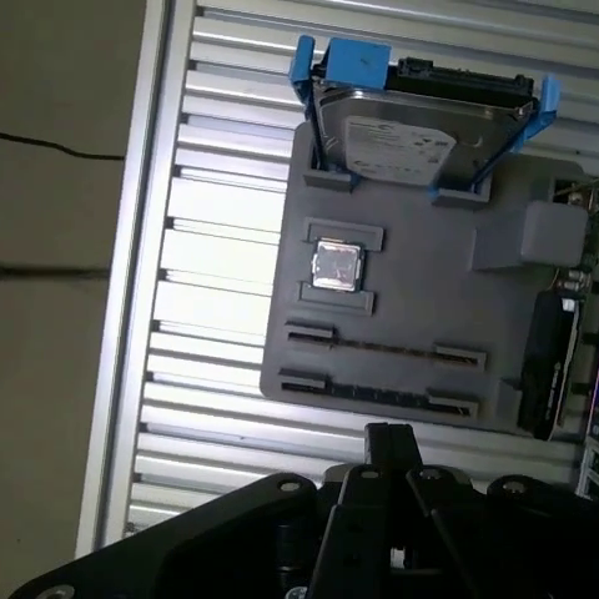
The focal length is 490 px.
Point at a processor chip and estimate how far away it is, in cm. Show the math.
Location: (337, 258)
Endpoints: (312, 264), (360, 267)
Apparent span = √((360 − 312)² + (267 − 264)²) = 48 px
Real span ≈ 3.5 cm
Depth = focal length × real span / apparent span = 490 × 3.5 / 48 = 35.7 cm
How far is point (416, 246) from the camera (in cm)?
36.3
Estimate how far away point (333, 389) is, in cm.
35.8
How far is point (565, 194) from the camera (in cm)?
31.6
